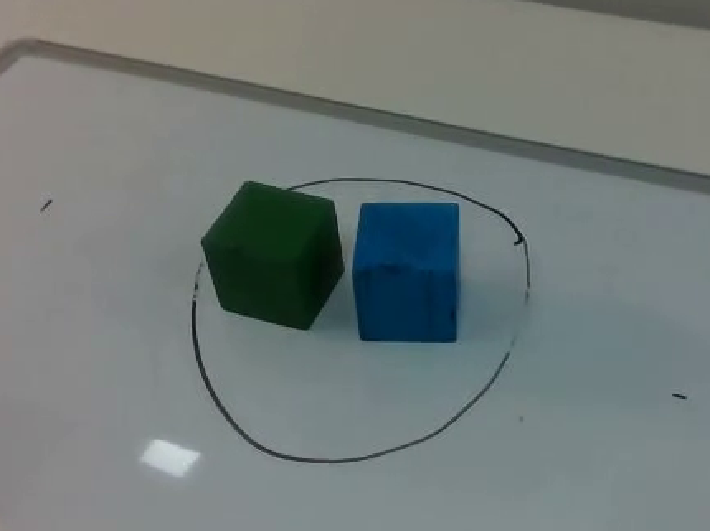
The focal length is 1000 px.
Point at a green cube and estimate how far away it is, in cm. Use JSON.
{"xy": [271, 246], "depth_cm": 48.7}
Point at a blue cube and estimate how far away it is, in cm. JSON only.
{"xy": [407, 253], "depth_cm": 47.9}
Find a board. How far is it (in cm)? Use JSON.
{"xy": [629, 451], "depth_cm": 46.6}
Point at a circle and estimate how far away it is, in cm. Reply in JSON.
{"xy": [319, 394], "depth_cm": 49.3}
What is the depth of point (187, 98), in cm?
66.4
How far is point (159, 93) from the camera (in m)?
0.668
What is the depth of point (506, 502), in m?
0.449
